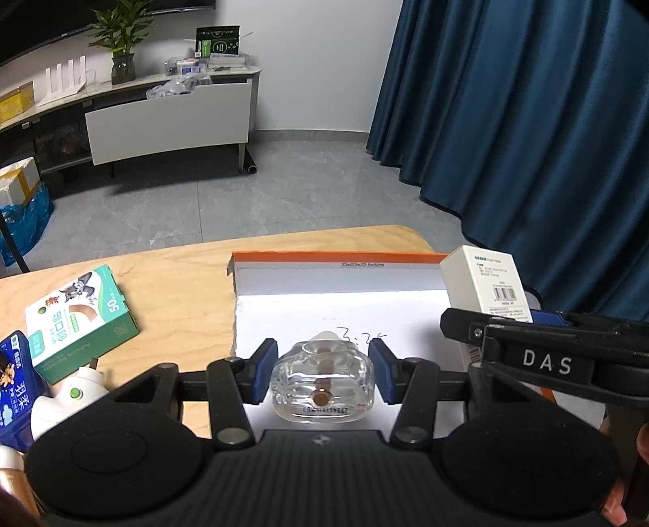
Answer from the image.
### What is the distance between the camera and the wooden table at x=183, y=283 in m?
0.266 metres

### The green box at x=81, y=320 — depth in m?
0.180 metres

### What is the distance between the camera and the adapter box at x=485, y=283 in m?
0.166 metres

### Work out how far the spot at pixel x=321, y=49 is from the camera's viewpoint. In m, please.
1.229 metres

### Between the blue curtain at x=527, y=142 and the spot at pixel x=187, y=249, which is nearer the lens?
the spot at pixel x=187, y=249

